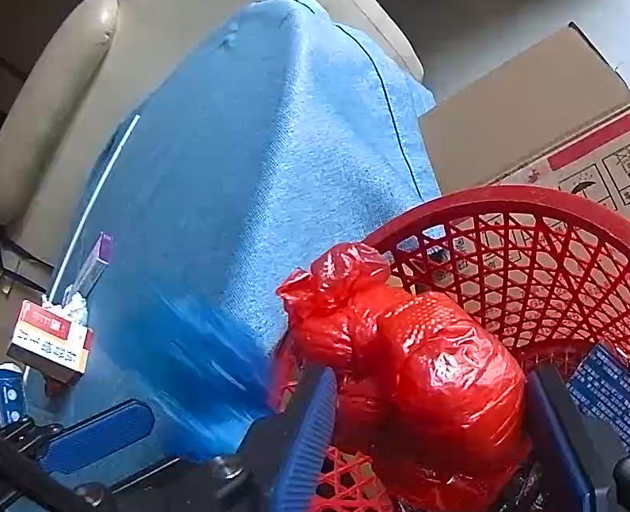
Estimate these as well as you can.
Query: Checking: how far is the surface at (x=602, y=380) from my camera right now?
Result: 22.6 cm
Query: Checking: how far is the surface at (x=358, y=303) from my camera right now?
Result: 13.1 cm
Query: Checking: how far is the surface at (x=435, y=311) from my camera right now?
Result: 11.7 cm
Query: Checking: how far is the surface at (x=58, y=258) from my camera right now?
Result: 91.4 cm
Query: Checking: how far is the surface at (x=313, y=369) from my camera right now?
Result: 11.5 cm
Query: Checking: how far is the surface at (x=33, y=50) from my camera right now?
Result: 389.3 cm
